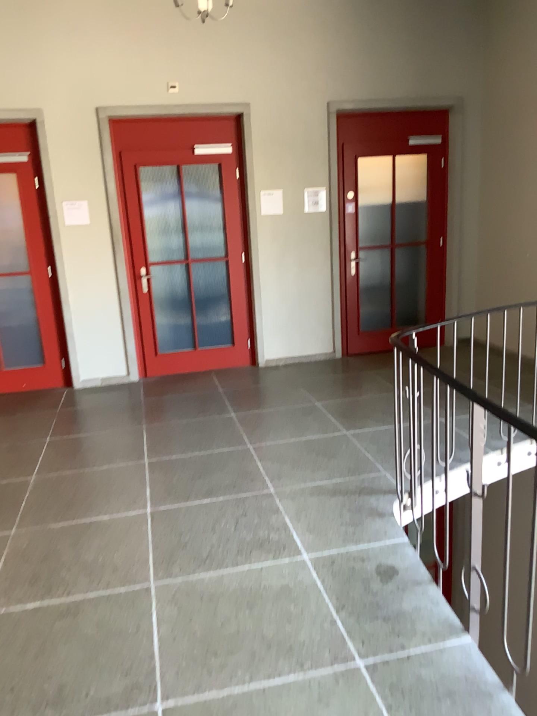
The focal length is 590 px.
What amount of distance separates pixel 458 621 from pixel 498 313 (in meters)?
1.81

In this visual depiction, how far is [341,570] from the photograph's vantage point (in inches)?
101

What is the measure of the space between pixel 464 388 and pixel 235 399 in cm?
281

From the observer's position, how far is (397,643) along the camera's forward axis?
214 centimetres

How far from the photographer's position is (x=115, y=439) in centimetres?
421

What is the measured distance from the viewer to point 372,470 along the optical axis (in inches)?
139

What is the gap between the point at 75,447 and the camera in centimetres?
409

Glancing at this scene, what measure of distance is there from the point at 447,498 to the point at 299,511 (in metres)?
0.96

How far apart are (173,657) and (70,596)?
2.06 ft

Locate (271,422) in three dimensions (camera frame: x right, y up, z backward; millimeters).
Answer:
(29, -528, -4348)

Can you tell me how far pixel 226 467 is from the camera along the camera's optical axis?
12.0 feet

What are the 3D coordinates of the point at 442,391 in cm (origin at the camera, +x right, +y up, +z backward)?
(68, -16, -230)

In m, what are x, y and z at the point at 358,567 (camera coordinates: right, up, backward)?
(0.40, -0.95, -2.59)

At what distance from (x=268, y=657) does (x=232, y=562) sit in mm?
614

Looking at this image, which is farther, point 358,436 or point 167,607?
point 358,436

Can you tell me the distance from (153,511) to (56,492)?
2.26 feet

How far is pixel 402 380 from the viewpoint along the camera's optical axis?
2838 millimetres

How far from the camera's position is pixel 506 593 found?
191 cm

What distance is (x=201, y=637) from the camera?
7.27 feet
